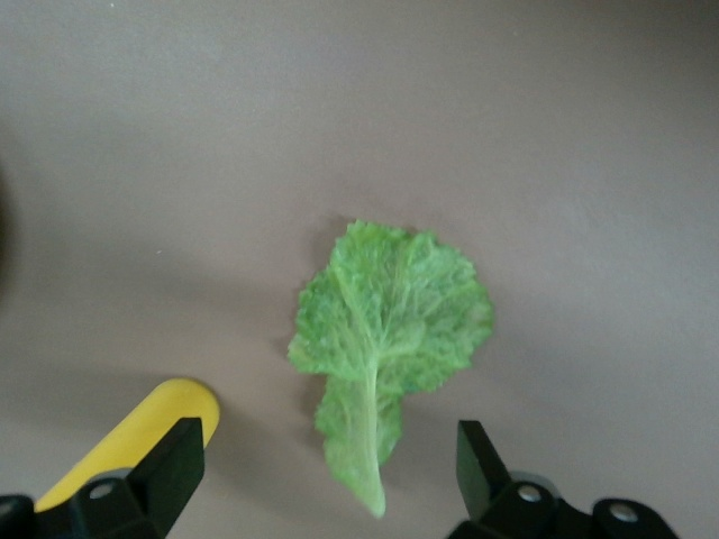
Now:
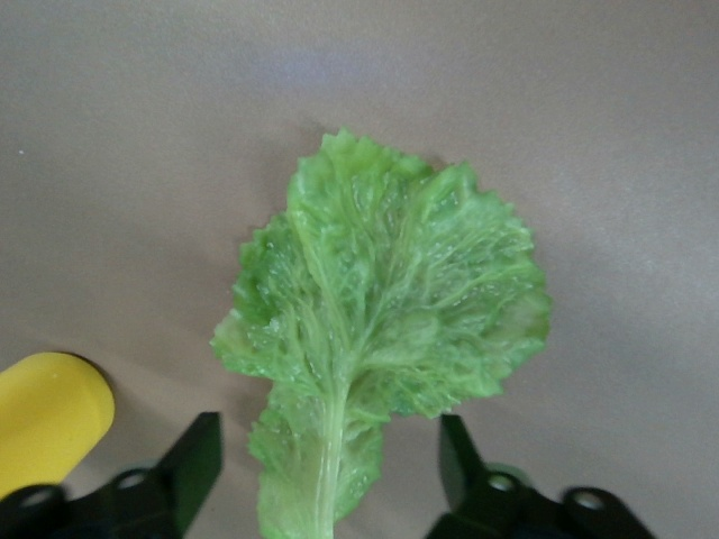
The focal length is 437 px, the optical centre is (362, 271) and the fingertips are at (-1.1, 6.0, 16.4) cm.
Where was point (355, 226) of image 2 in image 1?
[369, 273]
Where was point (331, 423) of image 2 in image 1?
[368, 397]
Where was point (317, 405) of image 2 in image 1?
[358, 387]
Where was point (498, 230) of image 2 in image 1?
[453, 265]
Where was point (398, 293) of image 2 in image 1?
[399, 310]
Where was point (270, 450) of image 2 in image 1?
[330, 421]
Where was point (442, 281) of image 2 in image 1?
[424, 299]
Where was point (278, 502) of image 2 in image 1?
[340, 454]
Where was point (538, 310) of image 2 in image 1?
[485, 310]
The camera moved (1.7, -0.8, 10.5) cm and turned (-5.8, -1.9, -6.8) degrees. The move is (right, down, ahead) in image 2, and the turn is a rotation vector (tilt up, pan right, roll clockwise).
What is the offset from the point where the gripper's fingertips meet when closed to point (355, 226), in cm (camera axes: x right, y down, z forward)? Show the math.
Same point in image 1: (369, 273)
Lens distortion: small
Corrected for the turn = (369, 273) rotated by (5.8, 1.9, 6.8) degrees = (386, 230)
Shift in x = 386 - 355 = 31 px
Pixels from centre = 386 - 362 = 24 px
Depth = (focal length × move right - pixels from centre × move ahead) / shift = (437 × 1.7 - 24 × 10.5) / 31 = (742.9 - 252) / 31 = 490.9 / 31 = 15.8 cm
Right of the camera = (x - centre x) × depth / focal length = (355 - 362) × 15.8 / 437 = -0.3 cm
Down from the camera = (y - centre y) × depth / focal length = (226 - 271) × 15.8 / 437 = -1.6 cm
Offset = (right, down, depth) - fingertips = (-0.3, -1.6, 15.8) - (-1.1, 6.0, 16.4) = (0.8, -7.6, -0.6) cm
If I closed now, would that point be between the fingertips? no
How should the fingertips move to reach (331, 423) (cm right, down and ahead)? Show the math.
Same point in image 1: (368, 397)
Lens distortion: small
Corrected for the turn = (368, 397) rotated by (5.8, 1.9, 6.8) degrees = (370, 351)
Shift in y = 351 - 423 = -72 px
Pixels from centre = 351 - 271 = 80 px
Depth = (focal length × move down - pixels from centre × move ahead) / shift = (437 × (-0.8) - 80 × 10.5) / (-72) = (-349.6 - 840) / (-72) = -1189.6 / (-72) = 16.5 cm
Right of the camera = (x - centre x) × depth / focal length = (331 - 362) × 16.5 / 437 = -1.2 cm
Down from the camera = (y - centre y) × depth / focal length = (423 - 271) × 16.5 / 437 = 5.7 cm
Offset = (right, down, depth) - fingertips = (-1.2, 5.7, 16.5) - (-1.1, 6.0, 16.4) = (-0.1, -0.3, 0.1) cm
If I closed now, would that point be between the fingertips? yes
